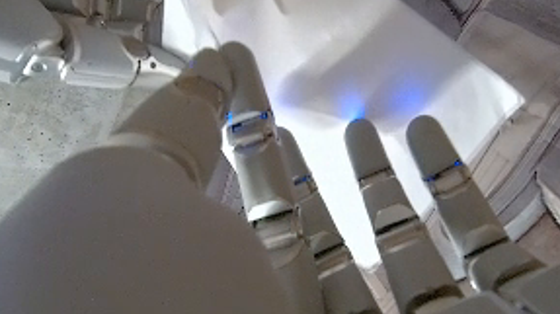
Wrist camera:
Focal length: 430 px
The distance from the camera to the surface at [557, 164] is 47.5cm.
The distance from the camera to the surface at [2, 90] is 81.3cm.
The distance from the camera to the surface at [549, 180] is 48.0cm.
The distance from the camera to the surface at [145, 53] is 20.1cm.
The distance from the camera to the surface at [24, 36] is 16.0cm.
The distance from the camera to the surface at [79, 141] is 93.8cm.
